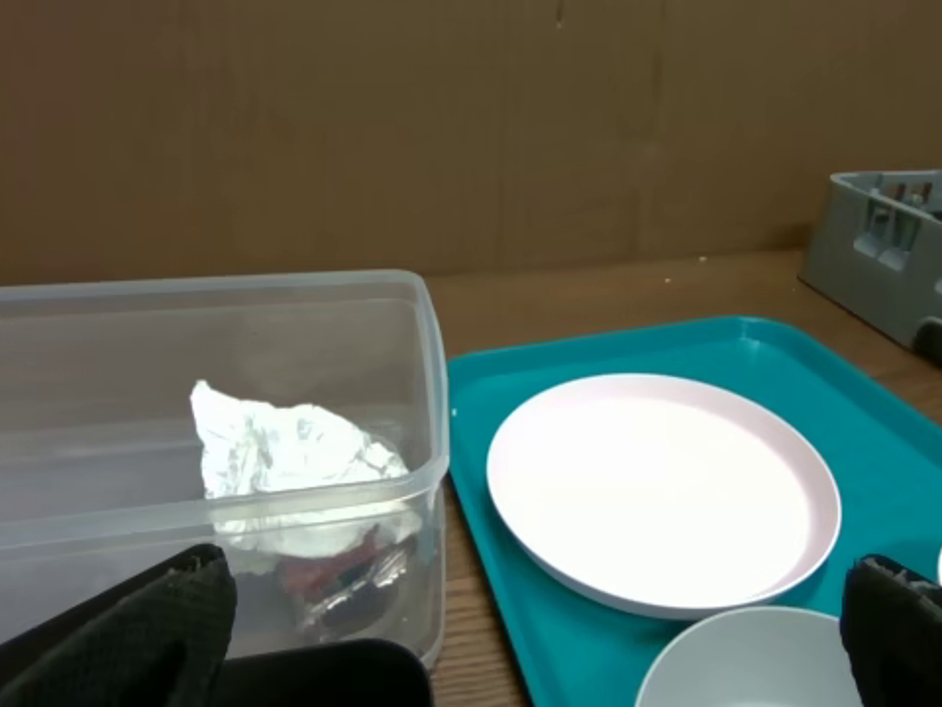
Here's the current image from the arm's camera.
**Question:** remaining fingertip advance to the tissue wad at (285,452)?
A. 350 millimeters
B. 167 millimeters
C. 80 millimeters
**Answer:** B. 167 millimeters

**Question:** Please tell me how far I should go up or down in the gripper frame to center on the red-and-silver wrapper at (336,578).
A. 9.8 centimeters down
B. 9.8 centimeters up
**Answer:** A. 9.8 centimeters down

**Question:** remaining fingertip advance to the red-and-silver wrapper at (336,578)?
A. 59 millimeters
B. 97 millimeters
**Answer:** B. 97 millimeters

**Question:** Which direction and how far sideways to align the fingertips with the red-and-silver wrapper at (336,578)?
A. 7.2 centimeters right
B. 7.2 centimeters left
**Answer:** B. 7.2 centimeters left

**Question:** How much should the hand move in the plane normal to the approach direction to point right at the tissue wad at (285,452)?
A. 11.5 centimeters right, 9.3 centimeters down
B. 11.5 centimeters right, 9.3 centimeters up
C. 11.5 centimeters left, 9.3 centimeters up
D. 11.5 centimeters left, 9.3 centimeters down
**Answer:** D. 11.5 centimeters left, 9.3 centimeters down

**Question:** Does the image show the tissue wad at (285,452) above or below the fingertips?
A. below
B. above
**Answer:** B. above

